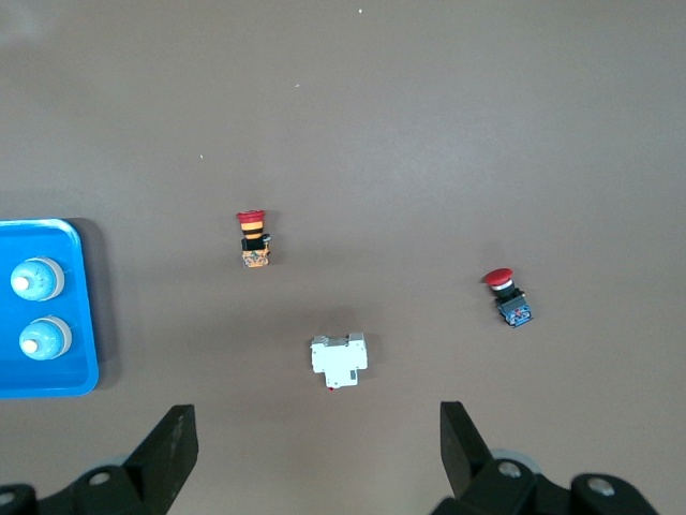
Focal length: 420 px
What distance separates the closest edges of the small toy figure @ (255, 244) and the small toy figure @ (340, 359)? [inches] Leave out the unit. 5.0
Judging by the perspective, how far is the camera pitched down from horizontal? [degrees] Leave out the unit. 81
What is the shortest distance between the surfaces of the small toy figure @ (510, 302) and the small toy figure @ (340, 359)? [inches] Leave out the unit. 7.4
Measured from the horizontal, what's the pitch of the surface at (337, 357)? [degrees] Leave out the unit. 2
